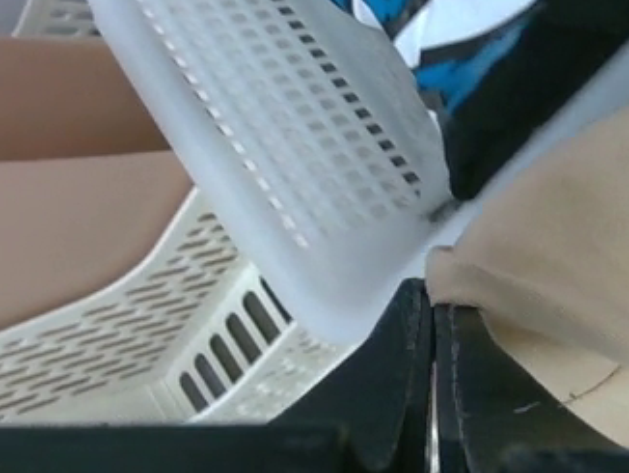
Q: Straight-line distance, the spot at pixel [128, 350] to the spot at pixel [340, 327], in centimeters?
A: 23.0
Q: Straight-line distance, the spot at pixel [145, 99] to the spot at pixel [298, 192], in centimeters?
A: 7.9
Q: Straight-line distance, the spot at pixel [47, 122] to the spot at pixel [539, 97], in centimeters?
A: 19.4
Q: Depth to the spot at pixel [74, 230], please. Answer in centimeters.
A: 34.5
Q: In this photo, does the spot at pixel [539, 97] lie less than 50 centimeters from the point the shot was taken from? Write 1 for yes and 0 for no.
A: 1
